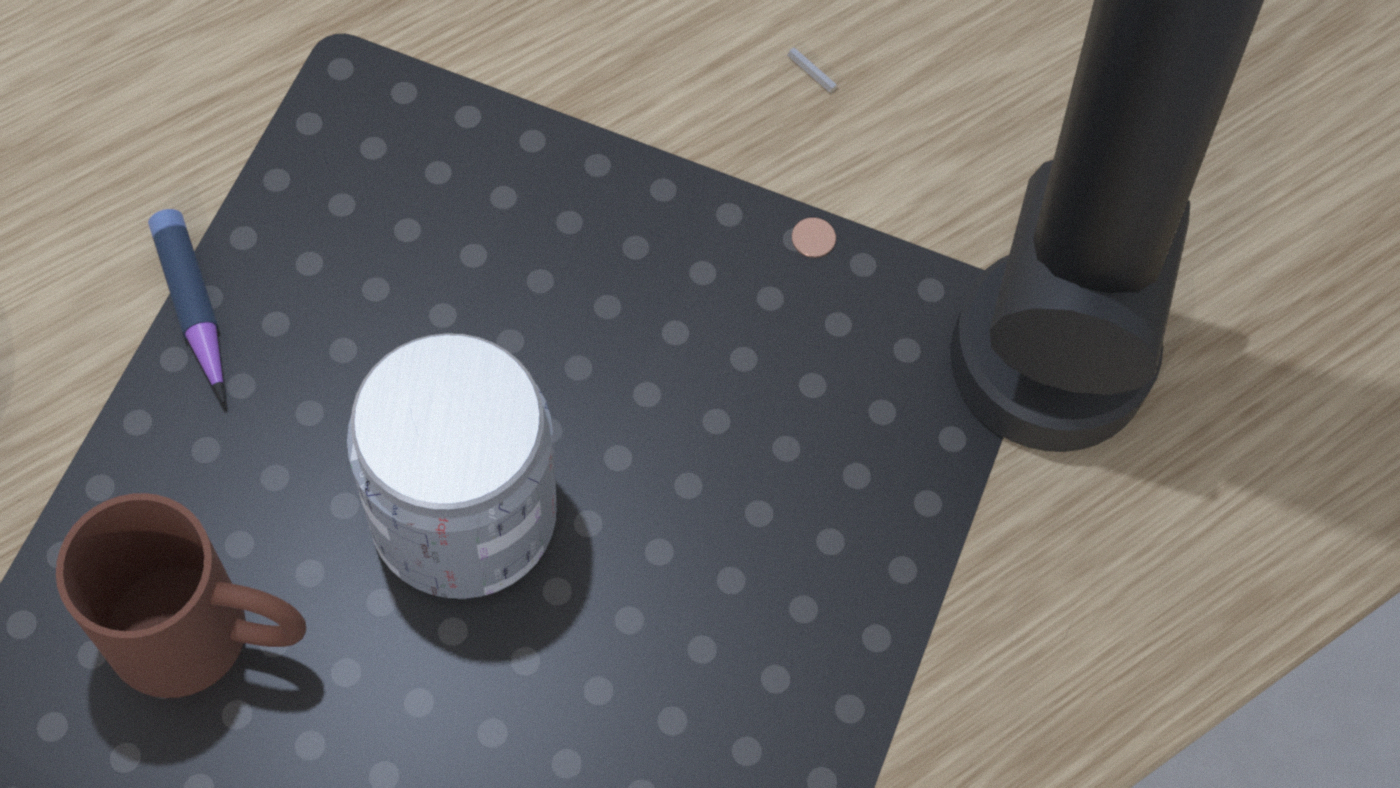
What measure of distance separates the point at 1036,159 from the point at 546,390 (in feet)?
0.954

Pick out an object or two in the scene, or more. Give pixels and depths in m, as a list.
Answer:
- coin (813, 237): 1.029 m

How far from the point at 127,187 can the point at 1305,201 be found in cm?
61.5

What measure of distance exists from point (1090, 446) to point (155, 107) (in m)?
0.513

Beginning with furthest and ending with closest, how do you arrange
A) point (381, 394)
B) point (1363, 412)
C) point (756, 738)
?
point (1363, 412) > point (756, 738) > point (381, 394)

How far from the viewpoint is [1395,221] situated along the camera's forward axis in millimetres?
1052

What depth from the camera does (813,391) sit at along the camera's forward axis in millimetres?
995

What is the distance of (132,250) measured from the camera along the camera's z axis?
101.0 cm

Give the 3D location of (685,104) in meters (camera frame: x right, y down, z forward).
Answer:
(-0.008, -0.154, 1.061)

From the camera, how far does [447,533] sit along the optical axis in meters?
0.856

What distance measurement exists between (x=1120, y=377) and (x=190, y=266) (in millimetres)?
455

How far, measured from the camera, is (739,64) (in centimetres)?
107.3

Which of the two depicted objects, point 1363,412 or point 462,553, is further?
point 1363,412

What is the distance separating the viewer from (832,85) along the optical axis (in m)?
1.064

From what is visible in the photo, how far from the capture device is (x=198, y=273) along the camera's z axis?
3.252 ft

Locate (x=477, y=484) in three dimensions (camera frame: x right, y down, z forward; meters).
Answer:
(-0.094, 0.038, 0.843)

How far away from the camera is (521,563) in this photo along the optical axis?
92.5 cm

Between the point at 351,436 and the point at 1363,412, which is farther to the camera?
the point at 1363,412
